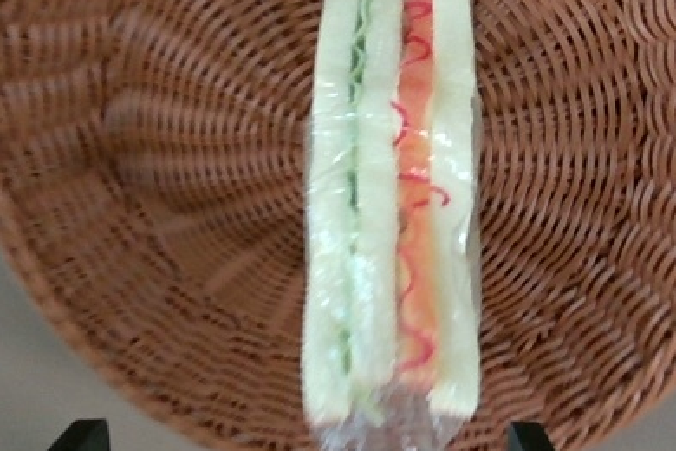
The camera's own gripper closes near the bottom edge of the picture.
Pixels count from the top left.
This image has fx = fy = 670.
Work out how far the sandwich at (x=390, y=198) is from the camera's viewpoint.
roughly 192 mm
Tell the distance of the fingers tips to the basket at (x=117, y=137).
roughly 182 mm
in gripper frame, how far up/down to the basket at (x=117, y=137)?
up: 64 mm
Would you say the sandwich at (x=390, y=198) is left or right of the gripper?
right
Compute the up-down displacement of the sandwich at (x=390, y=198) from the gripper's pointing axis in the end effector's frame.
up: 52 mm
